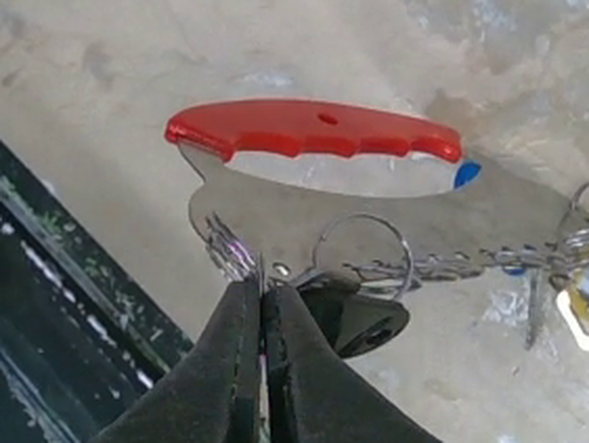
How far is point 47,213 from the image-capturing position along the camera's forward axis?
0.41m

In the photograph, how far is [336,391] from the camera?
0.293ft

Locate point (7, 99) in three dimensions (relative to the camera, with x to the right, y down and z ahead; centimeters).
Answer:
(-14.5, -6.2, 41.1)

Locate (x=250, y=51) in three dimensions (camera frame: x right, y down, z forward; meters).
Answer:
(-0.018, -0.070, 0.336)

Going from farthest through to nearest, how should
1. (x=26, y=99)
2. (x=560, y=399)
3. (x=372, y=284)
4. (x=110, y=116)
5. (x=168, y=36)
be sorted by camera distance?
(x=26, y=99) > (x=110, y=116) > (x=168, y=36) > (x=560, y=399) > (x=372, y=284)

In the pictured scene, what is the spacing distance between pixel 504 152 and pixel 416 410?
0.11 m

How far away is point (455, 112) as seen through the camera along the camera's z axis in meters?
0.30

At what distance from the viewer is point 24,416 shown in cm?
42.4

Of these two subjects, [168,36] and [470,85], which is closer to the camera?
[470,85]

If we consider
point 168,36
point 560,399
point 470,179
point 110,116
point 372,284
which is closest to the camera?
point 372,284

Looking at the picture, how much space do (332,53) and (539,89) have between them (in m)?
0.08

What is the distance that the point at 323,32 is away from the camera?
31.8 cm

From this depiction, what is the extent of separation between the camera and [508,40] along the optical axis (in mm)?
285

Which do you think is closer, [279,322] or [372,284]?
[279,322]

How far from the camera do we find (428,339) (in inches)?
12.44

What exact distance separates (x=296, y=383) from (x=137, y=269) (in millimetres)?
302

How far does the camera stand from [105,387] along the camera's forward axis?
39.9 cm

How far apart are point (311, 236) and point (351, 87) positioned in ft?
0.48

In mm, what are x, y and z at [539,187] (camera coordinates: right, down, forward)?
(83, -12, 282)

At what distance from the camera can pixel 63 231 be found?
40.4cm

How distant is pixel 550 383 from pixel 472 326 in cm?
3.3

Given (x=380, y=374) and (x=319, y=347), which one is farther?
(x=380, y=374)

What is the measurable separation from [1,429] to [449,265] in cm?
31.5
